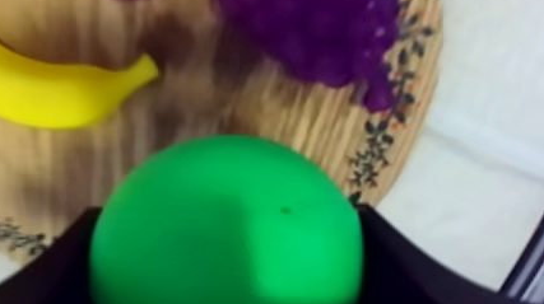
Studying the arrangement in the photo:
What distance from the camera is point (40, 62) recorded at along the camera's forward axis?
9.07 inches

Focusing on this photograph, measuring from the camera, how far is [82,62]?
0.26 metres

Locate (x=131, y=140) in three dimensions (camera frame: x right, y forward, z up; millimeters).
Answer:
(-80, 275, 6)

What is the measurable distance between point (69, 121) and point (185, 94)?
0.220 feet

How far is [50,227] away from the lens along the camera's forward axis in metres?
0.28

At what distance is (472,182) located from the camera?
30.6cm

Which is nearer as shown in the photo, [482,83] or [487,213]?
[482,83]

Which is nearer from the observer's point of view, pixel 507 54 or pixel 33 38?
pixel 33 38

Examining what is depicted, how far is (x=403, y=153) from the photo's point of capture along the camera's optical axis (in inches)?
11.05

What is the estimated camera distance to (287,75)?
10.78 inches

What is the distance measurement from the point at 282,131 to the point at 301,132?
0.036 ft

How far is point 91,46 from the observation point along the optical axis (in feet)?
0.83

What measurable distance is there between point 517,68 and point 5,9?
309 millimetres

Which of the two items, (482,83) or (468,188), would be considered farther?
(468,188)

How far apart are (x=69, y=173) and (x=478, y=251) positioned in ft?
0.92

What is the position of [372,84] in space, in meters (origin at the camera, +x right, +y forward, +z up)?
(0.052, 0.251, 0.035)

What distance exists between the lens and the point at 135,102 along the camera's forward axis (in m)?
0.27
